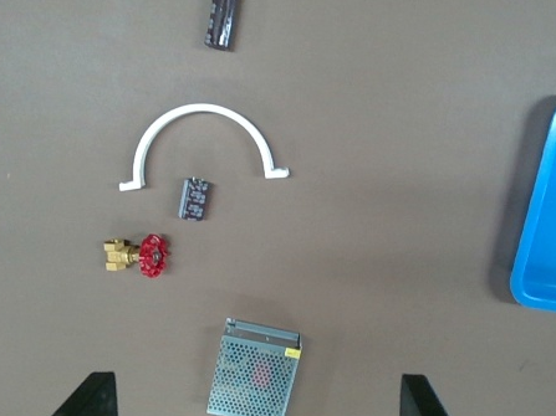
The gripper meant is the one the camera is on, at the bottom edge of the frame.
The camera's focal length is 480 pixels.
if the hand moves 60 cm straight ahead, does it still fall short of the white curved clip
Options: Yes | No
No
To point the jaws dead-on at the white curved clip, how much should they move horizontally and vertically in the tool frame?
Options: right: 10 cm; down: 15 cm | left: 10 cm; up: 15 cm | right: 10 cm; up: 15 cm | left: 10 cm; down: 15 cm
left: 10 cm; up: 15 cm
